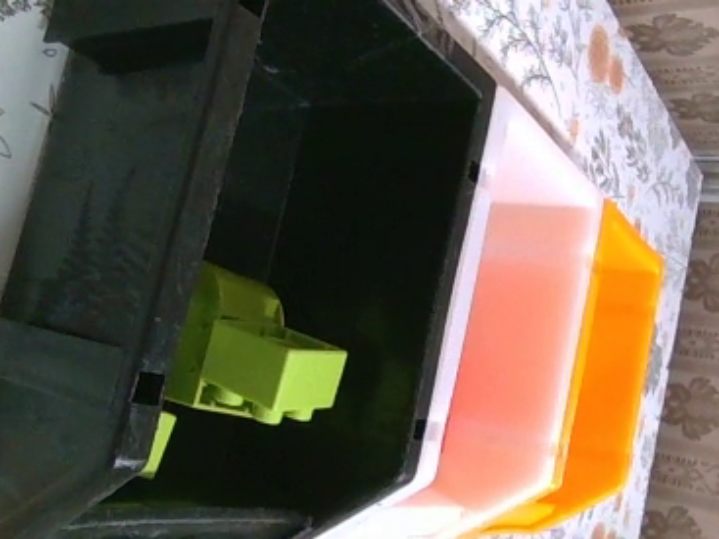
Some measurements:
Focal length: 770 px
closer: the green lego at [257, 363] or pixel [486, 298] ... The green lego at [257, 363]
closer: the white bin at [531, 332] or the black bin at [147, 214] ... The black bin
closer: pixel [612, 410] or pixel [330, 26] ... Pixel [330, 26]
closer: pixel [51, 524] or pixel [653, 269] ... Pixel [51, 524]
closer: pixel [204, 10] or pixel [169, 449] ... Pixel [204, 10]
